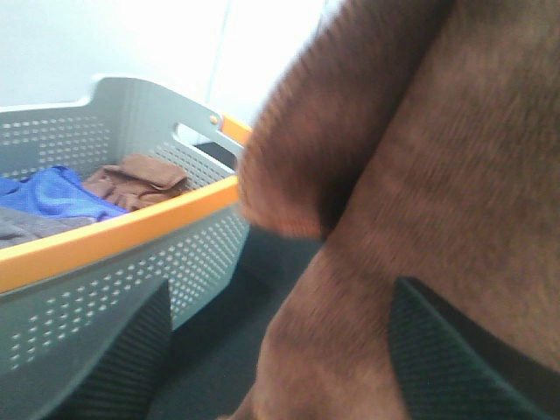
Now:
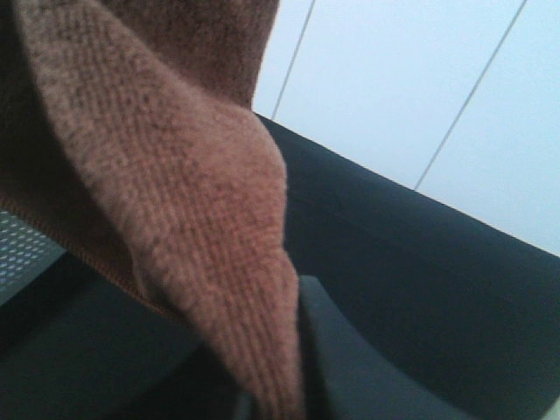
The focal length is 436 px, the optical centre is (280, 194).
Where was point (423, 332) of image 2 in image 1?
out of view
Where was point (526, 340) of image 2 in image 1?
out of view
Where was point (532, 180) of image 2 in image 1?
out of view
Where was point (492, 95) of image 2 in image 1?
out of view
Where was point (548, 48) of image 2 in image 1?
out of view
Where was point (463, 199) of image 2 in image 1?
out of view
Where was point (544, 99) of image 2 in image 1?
out of view
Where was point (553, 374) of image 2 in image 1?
out of view
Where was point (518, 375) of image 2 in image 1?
out of view
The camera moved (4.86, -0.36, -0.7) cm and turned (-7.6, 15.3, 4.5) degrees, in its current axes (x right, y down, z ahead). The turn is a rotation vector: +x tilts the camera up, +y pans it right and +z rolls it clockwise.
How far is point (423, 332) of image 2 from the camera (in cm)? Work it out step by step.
In image 1: out of view, so can't triangulate
Depth by eye ≈ 61.7 cm
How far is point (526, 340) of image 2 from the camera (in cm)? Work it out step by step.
In image 1: out of view, so can't triangulate
Depth by eye ≈ 69.2 cm
